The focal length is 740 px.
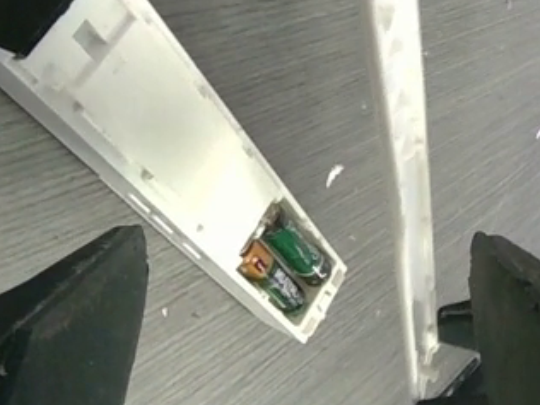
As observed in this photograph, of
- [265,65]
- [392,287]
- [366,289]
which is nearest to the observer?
[265,65]

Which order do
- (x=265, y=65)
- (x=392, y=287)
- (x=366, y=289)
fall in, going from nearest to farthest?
(x=265, y=65), (x=366, y=289), (x=392, y=287)

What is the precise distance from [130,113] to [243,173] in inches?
1.70

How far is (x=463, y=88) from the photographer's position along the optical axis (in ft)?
1.087

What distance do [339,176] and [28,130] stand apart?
135 mm

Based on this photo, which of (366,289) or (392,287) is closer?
(366,289)

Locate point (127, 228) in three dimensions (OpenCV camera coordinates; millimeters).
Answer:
(-28, 5, 152)

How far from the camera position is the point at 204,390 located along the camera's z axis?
0.250m

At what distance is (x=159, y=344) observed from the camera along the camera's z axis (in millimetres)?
223

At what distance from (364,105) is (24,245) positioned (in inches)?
5.49

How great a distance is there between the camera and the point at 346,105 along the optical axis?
258 mm

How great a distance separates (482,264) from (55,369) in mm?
79

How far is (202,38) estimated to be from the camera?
0.192m

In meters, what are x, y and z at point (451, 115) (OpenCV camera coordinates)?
(0.084, -0.040, 0.333)

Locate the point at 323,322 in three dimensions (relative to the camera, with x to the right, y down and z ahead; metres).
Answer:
(0.022, 0.048, 0.301)

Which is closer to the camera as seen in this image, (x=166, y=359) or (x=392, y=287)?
(x=166, y=359)

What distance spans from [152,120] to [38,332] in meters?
0.067

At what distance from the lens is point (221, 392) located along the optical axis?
10.14 inches

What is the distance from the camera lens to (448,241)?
378 millimetres

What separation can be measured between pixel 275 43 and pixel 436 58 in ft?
0.360

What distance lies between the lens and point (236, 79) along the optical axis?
0.684 ft

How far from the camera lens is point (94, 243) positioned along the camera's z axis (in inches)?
5.32
